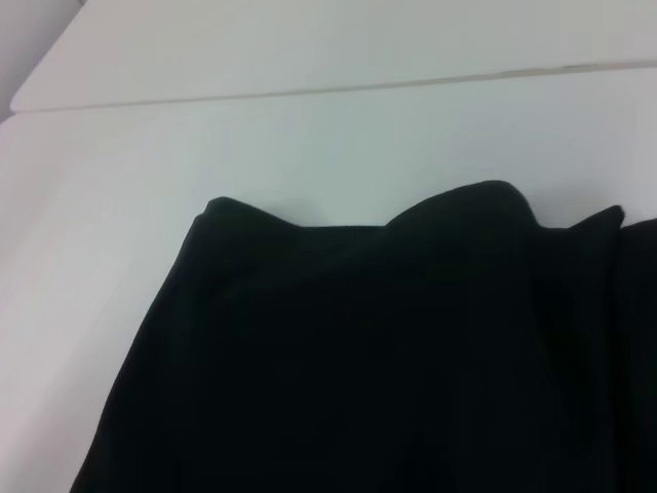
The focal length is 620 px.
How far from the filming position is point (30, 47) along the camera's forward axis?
27.87 inches

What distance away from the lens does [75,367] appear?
0.362 metres

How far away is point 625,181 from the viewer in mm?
263

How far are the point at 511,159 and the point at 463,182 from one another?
2.5 centimetres

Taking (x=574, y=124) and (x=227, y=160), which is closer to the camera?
(x=574, y=124)

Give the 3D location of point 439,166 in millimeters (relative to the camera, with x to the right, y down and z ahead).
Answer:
(54, -42, 318)

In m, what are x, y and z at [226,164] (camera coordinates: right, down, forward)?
(-0.071, -0.055, 0.409)

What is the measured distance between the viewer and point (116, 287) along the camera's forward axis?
0.389 metres

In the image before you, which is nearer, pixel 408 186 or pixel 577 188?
pixel 577 188

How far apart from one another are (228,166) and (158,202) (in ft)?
0.184

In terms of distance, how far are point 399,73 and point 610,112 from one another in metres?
0.133

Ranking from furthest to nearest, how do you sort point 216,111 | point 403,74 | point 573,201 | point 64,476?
point 216,111, point 403,74, point 64,476, point 573,201

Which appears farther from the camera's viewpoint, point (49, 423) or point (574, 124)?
point (49, 423)

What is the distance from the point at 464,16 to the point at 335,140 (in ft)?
0.357

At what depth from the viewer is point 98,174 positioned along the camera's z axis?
19.07 inches

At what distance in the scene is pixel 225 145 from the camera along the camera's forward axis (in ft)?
1.390

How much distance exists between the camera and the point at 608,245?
219mm

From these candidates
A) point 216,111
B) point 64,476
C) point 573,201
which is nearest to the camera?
point 573,201

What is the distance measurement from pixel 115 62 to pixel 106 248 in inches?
9.89

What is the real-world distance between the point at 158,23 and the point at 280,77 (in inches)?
8.73

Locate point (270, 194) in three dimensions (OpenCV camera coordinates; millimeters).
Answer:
(-38, -32, 370)

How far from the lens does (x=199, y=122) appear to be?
0.456 meters

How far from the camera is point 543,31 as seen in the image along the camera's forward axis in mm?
339
